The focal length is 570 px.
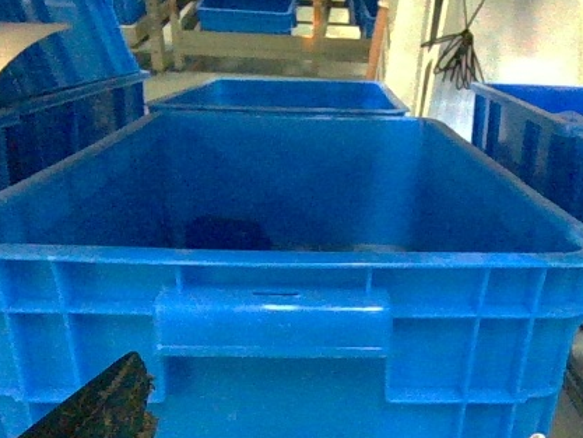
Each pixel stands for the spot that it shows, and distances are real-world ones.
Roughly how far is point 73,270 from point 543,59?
4.115ft

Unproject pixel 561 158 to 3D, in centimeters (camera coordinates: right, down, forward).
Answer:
(30.8, -6.9, 63.0)

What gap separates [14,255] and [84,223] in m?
0.177

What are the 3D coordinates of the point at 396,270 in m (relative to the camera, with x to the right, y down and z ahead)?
(0.046, 0.023, 0.247)

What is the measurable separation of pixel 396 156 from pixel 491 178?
0.246 meters

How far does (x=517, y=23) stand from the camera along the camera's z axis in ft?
4.075

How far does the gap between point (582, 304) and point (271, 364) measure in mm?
150

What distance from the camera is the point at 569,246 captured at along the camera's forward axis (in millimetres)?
277

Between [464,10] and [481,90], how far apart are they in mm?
338

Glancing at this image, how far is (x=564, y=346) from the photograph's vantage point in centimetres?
26.6

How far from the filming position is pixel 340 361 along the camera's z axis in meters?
0.267

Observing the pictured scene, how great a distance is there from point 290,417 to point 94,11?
834 mm

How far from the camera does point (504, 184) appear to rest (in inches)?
15.07

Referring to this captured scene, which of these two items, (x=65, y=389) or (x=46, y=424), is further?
(x=65, y=389)

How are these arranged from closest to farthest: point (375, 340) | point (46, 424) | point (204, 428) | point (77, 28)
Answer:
point (46, 424) → point (375, 340) → point (204, 428) → point (77, 28)

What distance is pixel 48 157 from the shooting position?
2.443 feet

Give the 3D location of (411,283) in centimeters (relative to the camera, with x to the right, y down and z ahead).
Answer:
(5.4, 2.9, 24.9)

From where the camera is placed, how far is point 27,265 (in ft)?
0.835

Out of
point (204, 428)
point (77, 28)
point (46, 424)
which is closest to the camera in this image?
point (46, 424)

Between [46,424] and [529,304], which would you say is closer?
[46,424]

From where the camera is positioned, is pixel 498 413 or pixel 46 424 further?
pixel 498 413

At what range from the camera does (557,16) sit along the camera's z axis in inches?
48.61

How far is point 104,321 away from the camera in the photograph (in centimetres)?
26.3
